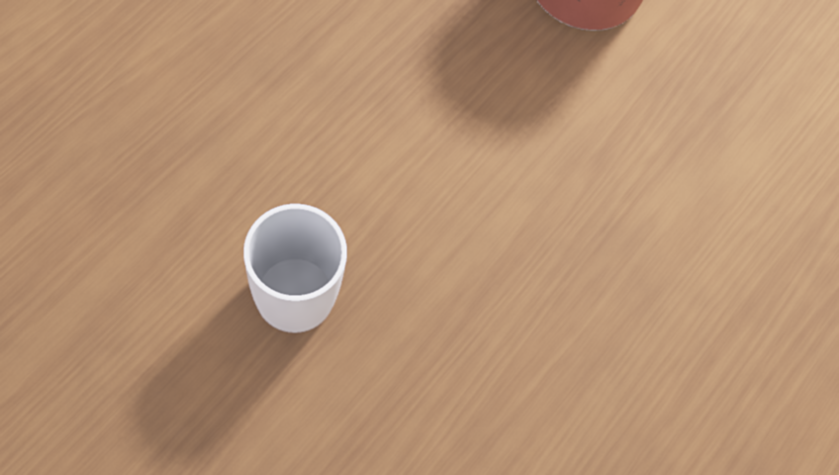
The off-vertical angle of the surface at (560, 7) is 0°.
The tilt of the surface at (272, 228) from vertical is 1°.
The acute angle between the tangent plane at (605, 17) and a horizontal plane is 90°.
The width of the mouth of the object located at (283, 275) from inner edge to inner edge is 4 centimetres.
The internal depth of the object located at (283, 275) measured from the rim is 7 centimetres.
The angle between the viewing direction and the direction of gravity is 21°.
